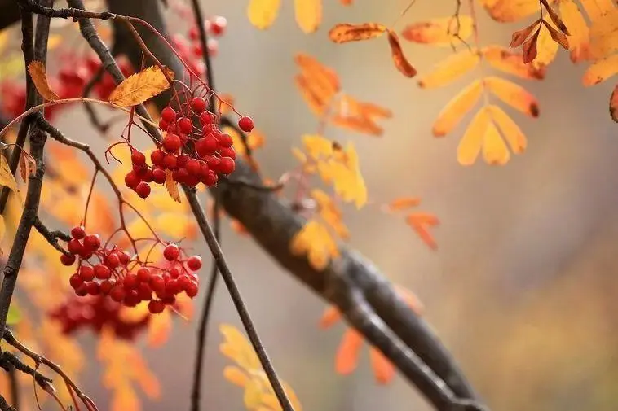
In terms of distance from the camera, by what margin does the drooping berry bunch at pixel (129,273) exceed the curled dry leaf at pixel (141,86)? Answer: 80 mm
Depth-wise, which is further back, point (475,136) or point (609,30)? Answer: point (475,136)
Distance of the yellow leaf at pixel (439,31) from the lens? Answer: 607 mm
How far away does point (425,32) sit from the point where this was shot? Answer: 609 mm
Could you estimate how far point (148,77) is from the camera? Answer: 492 mm
I want to know how far the yellow leaf at pixel (439,31) is from the curled dry leaf at pixel (141,86). Answer: 196 mm
